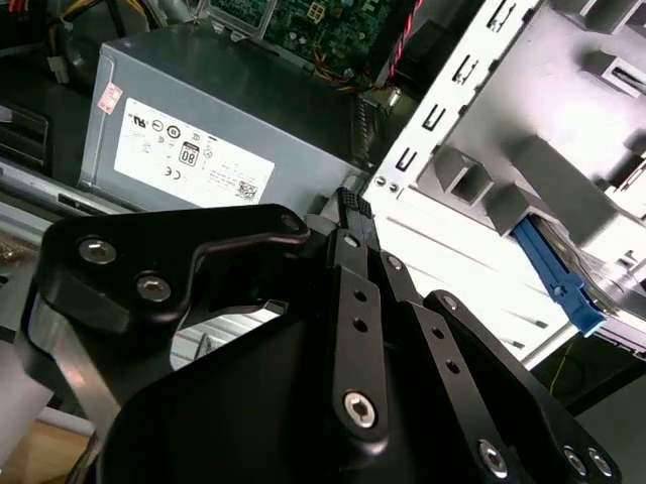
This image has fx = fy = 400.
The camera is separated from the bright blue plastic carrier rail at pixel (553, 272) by 28.7cm.
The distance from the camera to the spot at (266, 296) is 10.9cm.
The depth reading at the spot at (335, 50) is 29.9cm.
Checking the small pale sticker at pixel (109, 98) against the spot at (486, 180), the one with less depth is the small pale sticker at pixel (109, 98).
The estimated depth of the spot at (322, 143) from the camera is 20.6cm.
